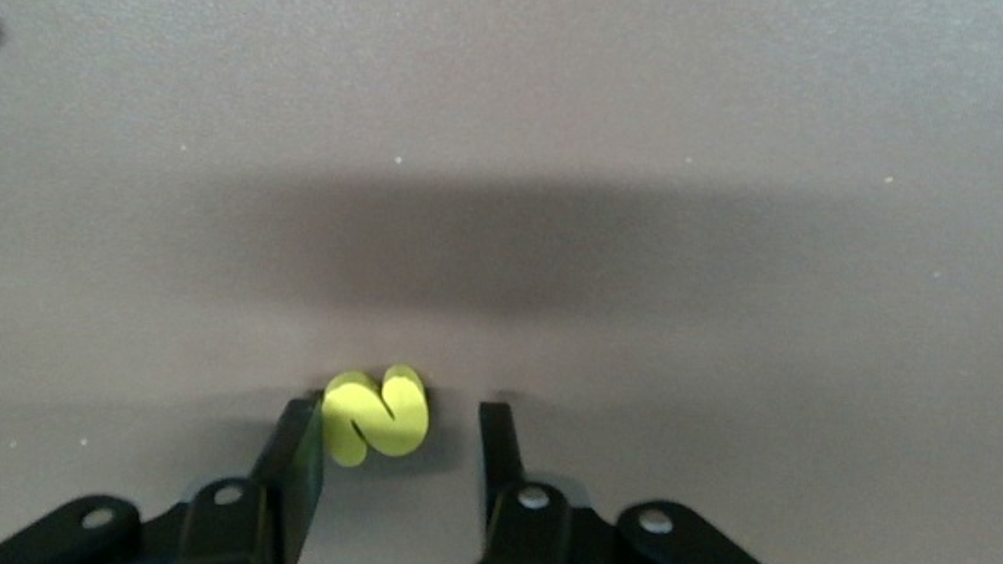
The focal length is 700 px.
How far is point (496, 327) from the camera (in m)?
0.166
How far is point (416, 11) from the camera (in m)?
0.153
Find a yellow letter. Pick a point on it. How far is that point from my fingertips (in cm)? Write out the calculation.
Where the fingertips would meet: at (403, 442), depth ≈ 16.4 cm
Yellow letter: at (391, 418), depth ≈ 15.8 cm
Ahead = object depth - fingertip depth = 15.8 - 16.4 = -0.6 cm
Right of the fingertips ≈ -0.2 cm
Down from the fingertips ≈ -0.7 cm
Distance = √(ahead² + right² + down²) = √((-0.6)² + (-0.2)² + (-0.7)²) = 0.9 cm
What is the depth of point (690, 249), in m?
0.167
